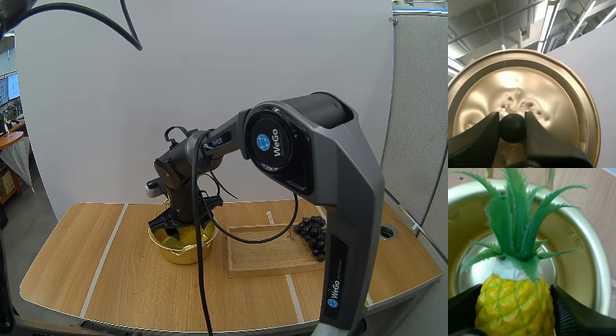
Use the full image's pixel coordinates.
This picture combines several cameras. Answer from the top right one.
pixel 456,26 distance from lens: 1.48 meters
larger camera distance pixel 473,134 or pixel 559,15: Pixel 559,15
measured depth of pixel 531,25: 2.64 meters
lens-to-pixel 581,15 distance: 2.76 meters
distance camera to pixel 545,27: 2.32 meters
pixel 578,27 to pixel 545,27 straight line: 0.99 meters
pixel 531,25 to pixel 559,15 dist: 0.82 meters
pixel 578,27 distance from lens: 2.90 meters
